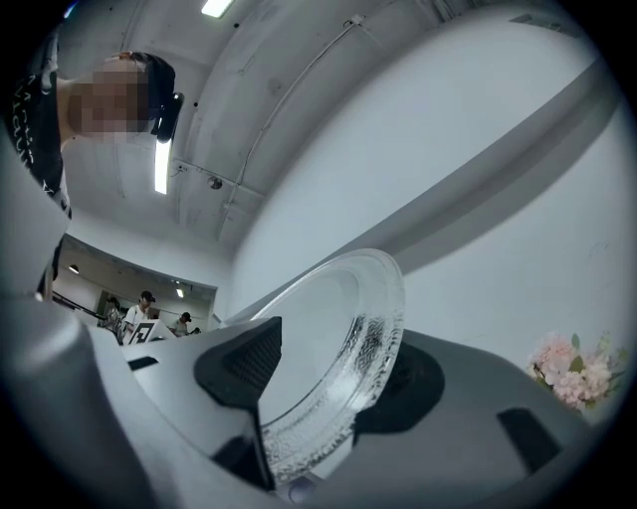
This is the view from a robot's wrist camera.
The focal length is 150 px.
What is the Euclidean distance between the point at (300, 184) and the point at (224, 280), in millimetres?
about 2624 millimetres

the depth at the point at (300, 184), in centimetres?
about 121.5 centimetres

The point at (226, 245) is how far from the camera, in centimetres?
about 311.0 centimetres

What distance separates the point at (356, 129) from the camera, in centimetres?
about 79.9 centimetres

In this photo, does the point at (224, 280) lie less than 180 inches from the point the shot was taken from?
yes

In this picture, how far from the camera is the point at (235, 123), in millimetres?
about 1401 millimetres

